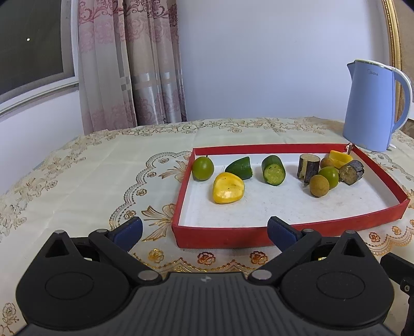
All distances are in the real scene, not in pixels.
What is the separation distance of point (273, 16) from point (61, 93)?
1217 mm

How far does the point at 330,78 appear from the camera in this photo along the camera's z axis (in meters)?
0.856

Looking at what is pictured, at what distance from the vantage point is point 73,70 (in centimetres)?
69.5

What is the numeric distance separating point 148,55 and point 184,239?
2.883 ft

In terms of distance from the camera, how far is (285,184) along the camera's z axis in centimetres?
27.0

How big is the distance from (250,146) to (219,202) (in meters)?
0.133

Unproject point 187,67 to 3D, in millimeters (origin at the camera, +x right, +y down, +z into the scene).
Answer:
(-119, -702, 1157)

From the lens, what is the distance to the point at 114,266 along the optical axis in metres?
0.066

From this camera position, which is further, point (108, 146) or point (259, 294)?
point (108, 146)

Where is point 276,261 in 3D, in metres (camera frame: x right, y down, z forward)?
(0.028, 0.036, 0.068)

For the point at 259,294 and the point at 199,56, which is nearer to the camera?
the point at 259,294

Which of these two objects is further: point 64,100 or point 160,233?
point 64,100

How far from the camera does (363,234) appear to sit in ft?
0.551

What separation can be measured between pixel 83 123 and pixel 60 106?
6.28 inches

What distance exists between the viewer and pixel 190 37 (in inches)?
41.06

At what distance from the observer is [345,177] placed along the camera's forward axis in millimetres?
252

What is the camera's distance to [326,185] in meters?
0.225
